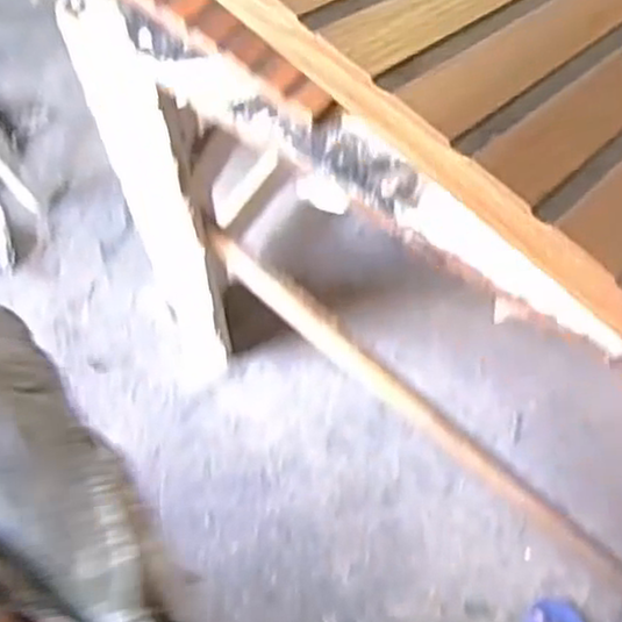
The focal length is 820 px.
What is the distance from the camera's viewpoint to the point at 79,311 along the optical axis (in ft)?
4.77

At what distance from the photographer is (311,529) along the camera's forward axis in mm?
1330

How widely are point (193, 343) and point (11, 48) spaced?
2.520 ft

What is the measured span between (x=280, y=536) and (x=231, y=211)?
57.5 centimetres

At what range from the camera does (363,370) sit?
100.0 cm

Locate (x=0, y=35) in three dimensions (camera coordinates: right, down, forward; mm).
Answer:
(-626, -544, 1683)

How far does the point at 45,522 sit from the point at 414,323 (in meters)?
1.25

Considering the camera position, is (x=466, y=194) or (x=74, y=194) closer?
(x=466, y=194)

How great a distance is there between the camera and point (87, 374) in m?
1.39

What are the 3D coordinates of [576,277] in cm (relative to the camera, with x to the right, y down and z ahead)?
(7.8, -0.9, 24.6)

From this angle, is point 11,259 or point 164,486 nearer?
point 164,486

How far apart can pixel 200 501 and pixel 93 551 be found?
1.10 m

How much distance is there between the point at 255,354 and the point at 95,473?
1.17m

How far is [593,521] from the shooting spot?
1.35m

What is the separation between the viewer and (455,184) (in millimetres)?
259

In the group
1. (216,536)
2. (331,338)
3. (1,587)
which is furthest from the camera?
(216,536)

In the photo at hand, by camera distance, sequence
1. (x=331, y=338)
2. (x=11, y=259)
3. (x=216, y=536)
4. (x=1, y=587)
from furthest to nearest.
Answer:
(x=11, y=259) > (x=216, y=536) > (x=331, y=338) > (x=1, y=587)

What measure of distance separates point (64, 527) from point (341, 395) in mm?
1159

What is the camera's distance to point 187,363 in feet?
4.66

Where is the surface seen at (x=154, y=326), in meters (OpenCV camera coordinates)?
(-0.283, 0.032, 1.455)

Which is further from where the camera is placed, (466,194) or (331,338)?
(331,338)

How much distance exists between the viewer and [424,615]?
127.5cm

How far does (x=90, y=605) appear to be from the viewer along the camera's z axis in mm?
250
